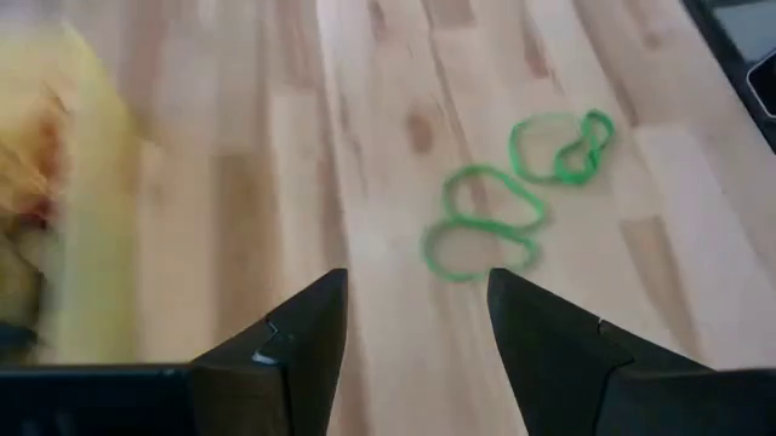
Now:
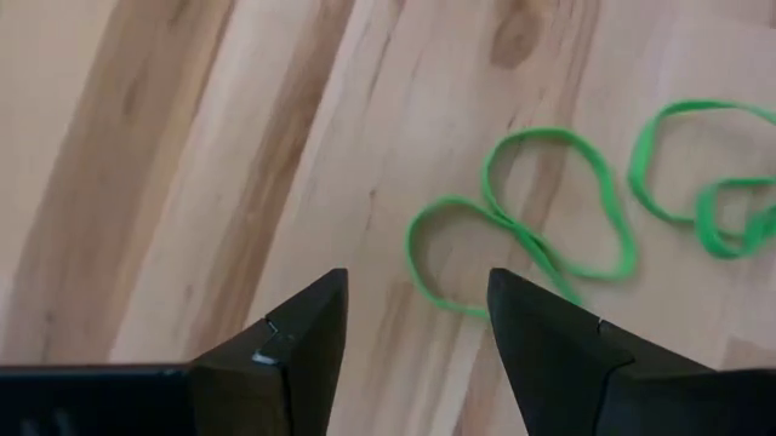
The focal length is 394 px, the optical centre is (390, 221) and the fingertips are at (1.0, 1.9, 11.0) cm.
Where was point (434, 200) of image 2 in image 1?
[427, 226]
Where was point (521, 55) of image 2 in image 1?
[430, 143]
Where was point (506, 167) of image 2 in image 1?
[454, 196]
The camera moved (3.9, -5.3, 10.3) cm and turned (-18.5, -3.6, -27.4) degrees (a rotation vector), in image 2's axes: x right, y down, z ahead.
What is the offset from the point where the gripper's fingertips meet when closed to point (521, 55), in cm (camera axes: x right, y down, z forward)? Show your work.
In image 1: (430, 143)
Lens distortion: small, but the parallax is too slight for a reliable depth
Depth ≈ 15.7 cm
Right of the camera = (x − centre x) × depth ÷ focal length = (521 − 390) × 15.7 ÷ 394 = 5.2 cm
Down from the camera = (y − centre y) × depth ÷ focal length = (55 − 221) × 15.7 ÷ 394 = -6.6 cm
From the fingertips = (right, down, depth) − fingertips = (5.2, -6.6, 15.7) − (1.0, 1.9, 11.0) = (4.2, -8.5, 4.7) cm
Between the fingers? no
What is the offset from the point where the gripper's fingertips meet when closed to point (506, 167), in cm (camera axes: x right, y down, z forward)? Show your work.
In image 1: (454, 196)
Lens distortion: small
With the camera's turn undone = (454, 196) rotated by (18.5, 3.6, 27.4) degrees = (520, 107)
Parallax in y = 107 − 167 = -60 px
Pixels from centre = 107 − 221 = -114 px
Depth = (focal length × move down − pixels from centre × move ahead) ÷ parallax = (394 × (-5.3) − (-114) × 10.3) ÷ (-60) = (-2088.2 − (-1174.2)) ÷ (-60) = -914 ÷ (-60) = 15.2 cm
Right of the camera = (x − centre x) × depth ÷ focal length = (506 − 390) × 15.2 ÷ 394 = 4.5 cm
Down from the camera = (y − centre y) × depth ÷ focal length = (167 − 221) × 15.2 ÷ 394 = -2.1 cm
From the fingertips = (right, down, depth) − fingertips = (4.5, -2.1, 15.2) − (1.0, 1.9, 11.0) = (3.5, -4.0, 4.2) cm
Between the fingers? no
